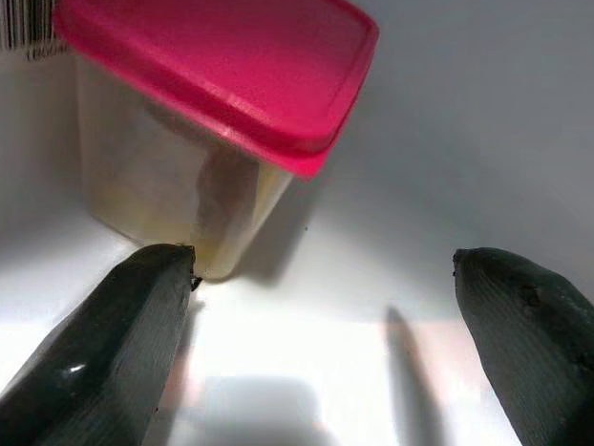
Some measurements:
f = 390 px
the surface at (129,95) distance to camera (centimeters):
8.9
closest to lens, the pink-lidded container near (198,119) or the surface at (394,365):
pink-lidded container near (198,119)
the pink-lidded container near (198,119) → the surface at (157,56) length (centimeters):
1.4
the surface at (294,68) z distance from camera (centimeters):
9.3
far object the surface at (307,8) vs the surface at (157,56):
surface at (307,8)
